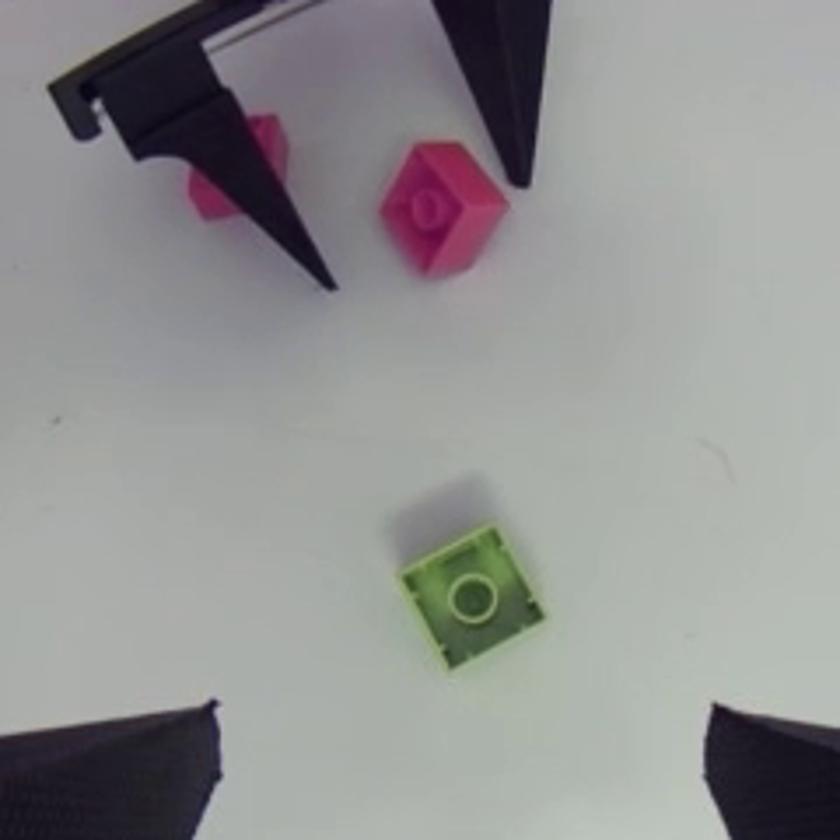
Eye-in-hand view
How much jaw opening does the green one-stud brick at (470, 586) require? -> 3.1 cm
